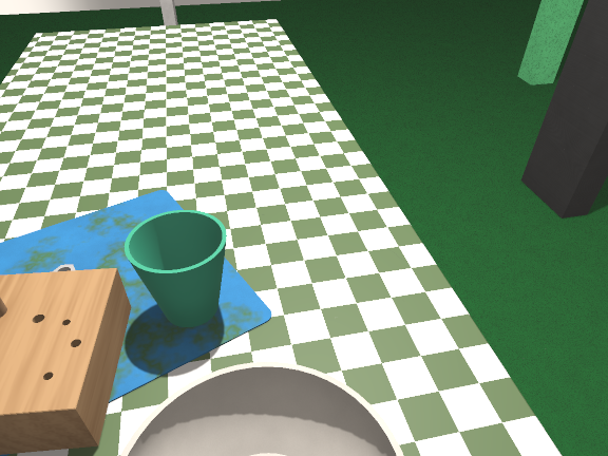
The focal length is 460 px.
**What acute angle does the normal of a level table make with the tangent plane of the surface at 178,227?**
11 deg

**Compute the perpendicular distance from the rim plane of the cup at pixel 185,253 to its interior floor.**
75 millimeters

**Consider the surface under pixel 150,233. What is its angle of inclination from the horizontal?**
79 deg

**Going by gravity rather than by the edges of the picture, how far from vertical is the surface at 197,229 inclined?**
11 deg

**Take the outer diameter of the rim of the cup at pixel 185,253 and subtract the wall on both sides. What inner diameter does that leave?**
73 millimeters

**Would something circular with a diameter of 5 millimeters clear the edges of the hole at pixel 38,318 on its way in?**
yes

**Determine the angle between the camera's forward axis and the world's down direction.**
52 deg

